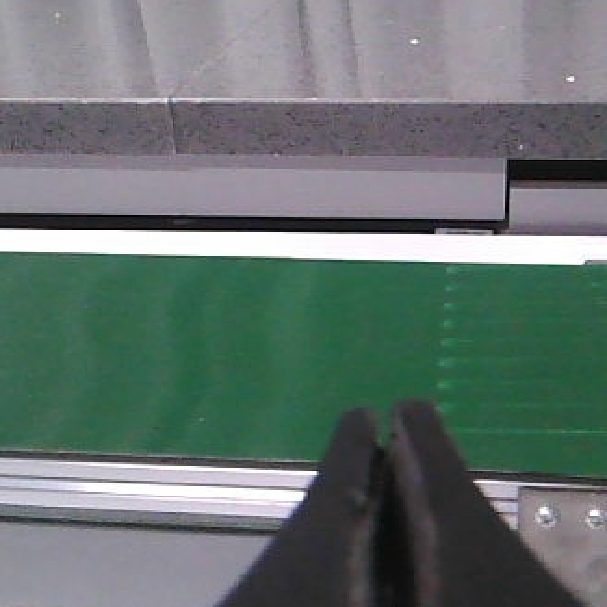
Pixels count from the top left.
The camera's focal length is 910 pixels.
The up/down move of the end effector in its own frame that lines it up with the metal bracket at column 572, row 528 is 12.4 cm down.
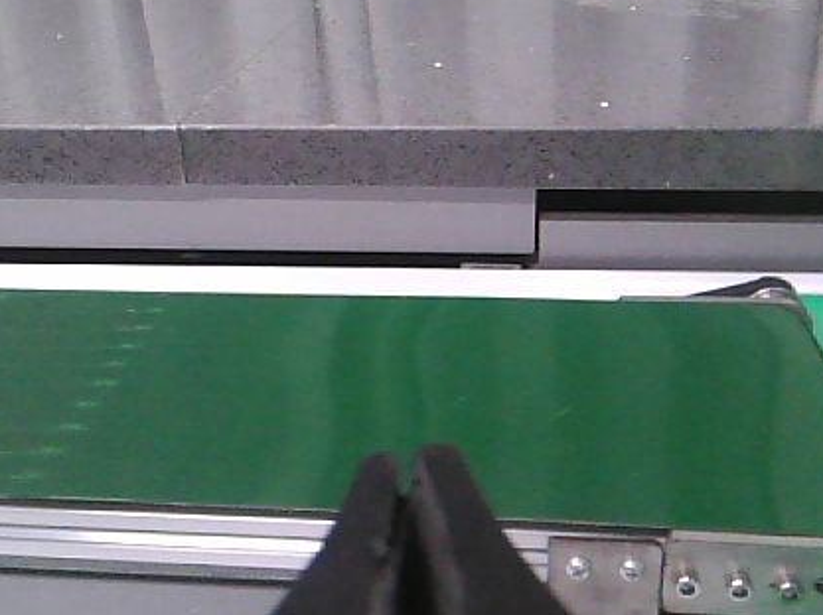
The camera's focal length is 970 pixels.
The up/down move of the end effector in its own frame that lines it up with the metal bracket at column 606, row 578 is 12.3 cm down.
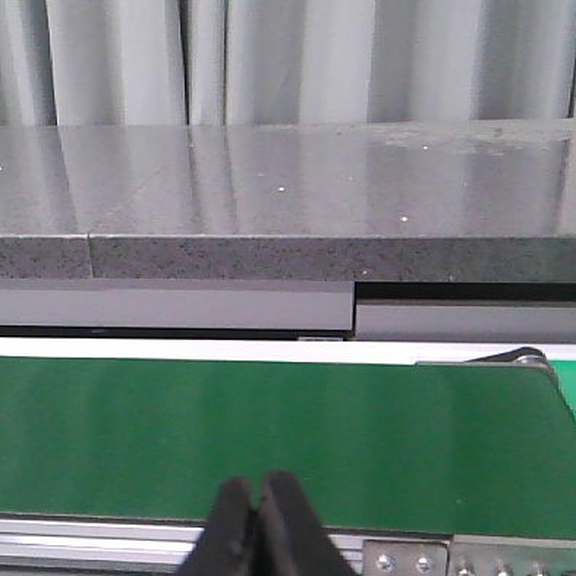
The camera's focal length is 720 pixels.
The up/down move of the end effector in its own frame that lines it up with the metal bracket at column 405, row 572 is 12.4 cm down.
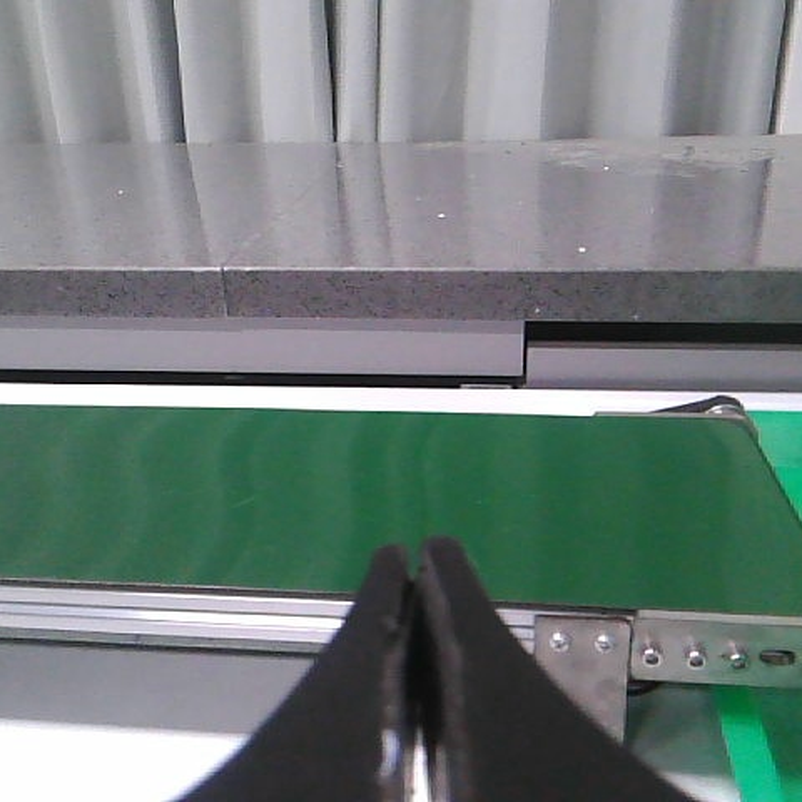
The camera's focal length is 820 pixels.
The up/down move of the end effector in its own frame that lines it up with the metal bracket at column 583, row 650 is 12.4 cm down.
